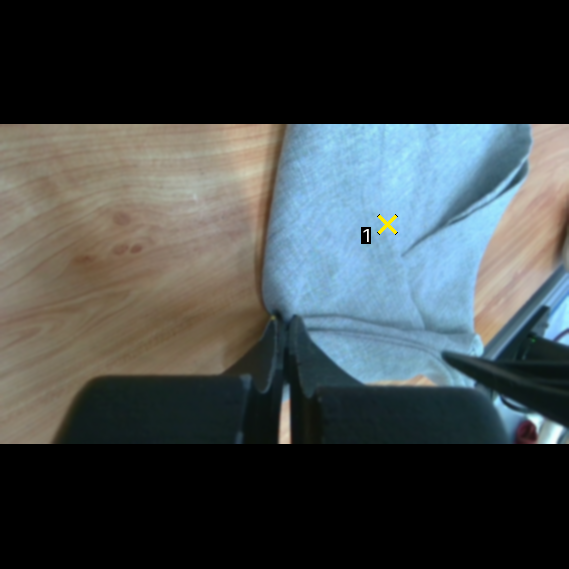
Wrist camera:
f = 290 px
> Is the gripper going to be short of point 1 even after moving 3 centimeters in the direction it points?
yes
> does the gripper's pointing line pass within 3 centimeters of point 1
no
